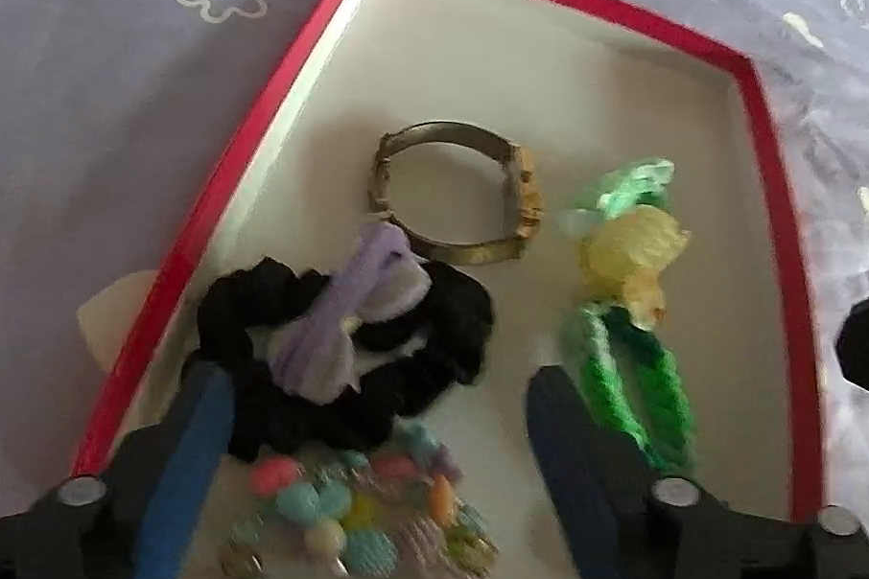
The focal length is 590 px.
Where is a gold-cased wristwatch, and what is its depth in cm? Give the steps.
Location: (526, 206)
Opposite edges: (370, 175), (541, 211)
Apparent size = sqrt((541 - 370)^2 + (211 - 175)^2) = 175 px
Real size: about 6.0 cm
Depth = focal length * real size / apparent size = 590 * 6.0 / 175 = 20.2 cm
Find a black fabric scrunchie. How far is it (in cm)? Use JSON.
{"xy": [456, 314], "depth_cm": 16.7}
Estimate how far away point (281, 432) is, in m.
0.14
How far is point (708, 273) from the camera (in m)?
0.21
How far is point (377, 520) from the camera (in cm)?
13.5
